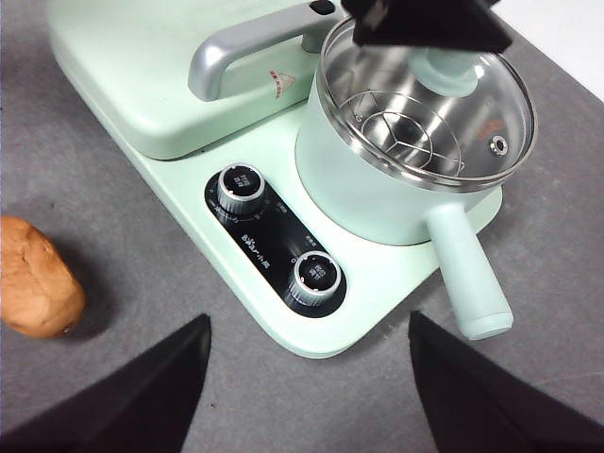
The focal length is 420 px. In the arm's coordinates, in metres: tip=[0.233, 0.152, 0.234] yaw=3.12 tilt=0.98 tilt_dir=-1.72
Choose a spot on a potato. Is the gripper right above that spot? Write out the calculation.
Potato: pixel (42, 294)
Where the gripper would land: (247, 436)
Offset right in the picture ≈ -0.139 m
Offset up in the picture ≈ 0.068 m
Picture right, in the arm's axes = (cos(yaw), sin(yaw)) = (cos(3.12), sin(3.12)) = (-1.000, 0.022)
Picture up, in the arm's axes = (-sin(yaw), cos(yaw)) = (-0.022, -1.000)
Move = offset right × picture right + offset up × picture up = -0.139 × (-1.000, 0.022) + 0.068 × (-0.022, -1.000) = (0.138, -0.071) m
Target = tip + move = (0.233, 0.152) + (0.138, -0.071) = (0.371, 0.081) m
Distance to move = √(0.138² + (-0.071)²) = 0.155 m
Lined up (within 0.02 m)? 0.155 ≥ 0.02, so no
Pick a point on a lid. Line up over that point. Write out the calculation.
Lid: pixel (439, 118)
Where the gripper would land: (247, 436)
Offset right in the picture ≈ 0.123 m
Offset up in the picture ≈ 0.219 m
Picture right, in the arm's axes = (cos(yaw), sin(yaw)) = (cos(3.12), sin(3.12)) = (-1.000, 0.022)
Picture up, in the arm's axes = (-sin(yaw), cos(yaw)) = (-0.022, -1.000)
Move = offset right × picture right + offset up × picture up = 0.123 × (-1.000, 0.022) + 0.219 × (-0.022, -1.000) = (-0.128, -0.216) m
Target = tip + move = (0.233, 0.152) + (-0.128, -0.216) = (0.105, -0.064) m
Distance to move = √((-0.128)² + (-0.216)²) = 0.251 m
Lined up before the move (within 0.02 m)? 0.251 ≥ 0.02, so no
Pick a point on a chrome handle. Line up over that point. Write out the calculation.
Chrome handle: pixel (311, 19)
Where the gripper would land: (247, 436)
Offset right in the picture ≈ 0.012 m
Offset up in the picture ≈ 0.272 m
Picture right, in the arm's axes = (cos(yaw), sin(yaw)) = (cos(3.12), sin(3.12)) = (-1.000, 0.022)
Picture up, in the arm's axes = (-sin(yaw), cos(yaw)) = (-0.022, -1.000)
Move = offset right × picture right + offset up × picture up = 0.012 × (-1.000, 0.022) + 0.272 × (-0.022, -1.000) = (-0.018, -0.272) m
Target = tip + move = (0.233, 0.152) + (-0.018, -0.272) = (0.215, -0.120) m
Distance to move = √((-0.018)² + (-0.272)²) = 0.273 m
Lined up before the move (within 0.02 m)? 0.273 ≥ 0.02, so no
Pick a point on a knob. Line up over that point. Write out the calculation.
Knob: pixel (240, 179)
Where the gripper would land: (247, 436)
Offset right in the picture ≈ -0.027 m
Offset up in the picture ≈ 0.153 m
Picture right, in the arm's axes = (cos(yaw), sin(yaw)) = (cos(3.12), sin(3.12)) = (-1.000, 0.022)
Picture up, in the arm's axes = (-sin(yaw), cos(yaw)) = (-0.022, -1.000)
Move = offset right × picture right + offset up × picture up = -0.027 × (-1.000, 0.022) + 0.153 × (-0.022, -1.000) = (0.024, -0.154) m
Target = tip + move = (0.233, 0.152) + (0.024, -0.154) = (0.257, -0.002) m
Distance to move = √(0.024² + (-0.154)²) = 0.156 m
Lined up before the move (within 0.02 m)? 0.156 ≥ 0.02, so no
